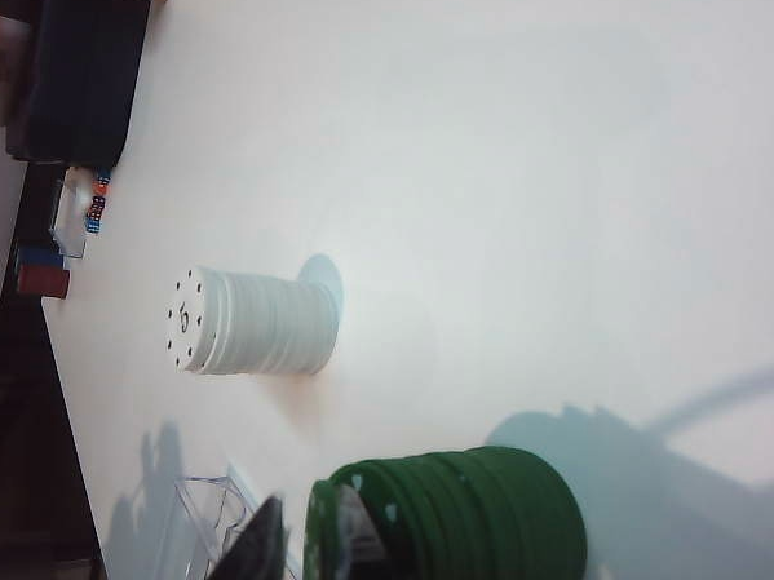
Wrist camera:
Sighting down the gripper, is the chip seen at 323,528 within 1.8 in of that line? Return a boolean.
true
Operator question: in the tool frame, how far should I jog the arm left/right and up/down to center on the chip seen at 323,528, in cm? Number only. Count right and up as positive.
[-0.1, -3.1]
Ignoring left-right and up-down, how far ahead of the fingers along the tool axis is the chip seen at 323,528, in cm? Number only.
1.6
